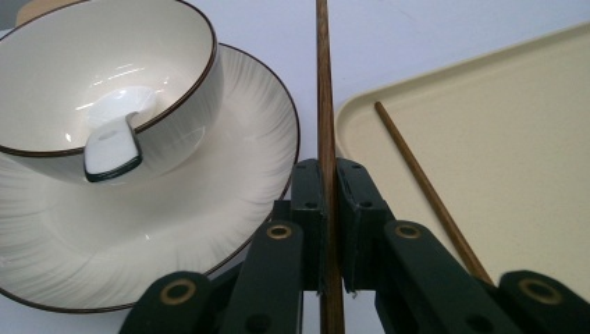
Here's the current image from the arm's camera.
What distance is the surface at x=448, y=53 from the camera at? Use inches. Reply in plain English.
Estimated at 9.7 inches.
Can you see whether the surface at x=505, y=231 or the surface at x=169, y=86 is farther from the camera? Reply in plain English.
The farther one is the surface at x=169, y=86.
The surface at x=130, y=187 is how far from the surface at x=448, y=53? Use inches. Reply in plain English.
I'd say 10.2 inches.
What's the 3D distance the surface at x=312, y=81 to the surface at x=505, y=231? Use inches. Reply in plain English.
Approximately 6.3 inches.
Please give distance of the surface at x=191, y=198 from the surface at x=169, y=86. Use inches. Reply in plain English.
Estimated: 2.9 inches.
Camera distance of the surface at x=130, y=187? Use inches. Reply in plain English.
Depth: 7.1 inches.
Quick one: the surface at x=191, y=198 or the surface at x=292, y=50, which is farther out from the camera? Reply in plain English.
The surface at x=292, y=50 is the farther one.
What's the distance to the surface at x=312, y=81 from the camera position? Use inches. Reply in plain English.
That's 9.2 inches.
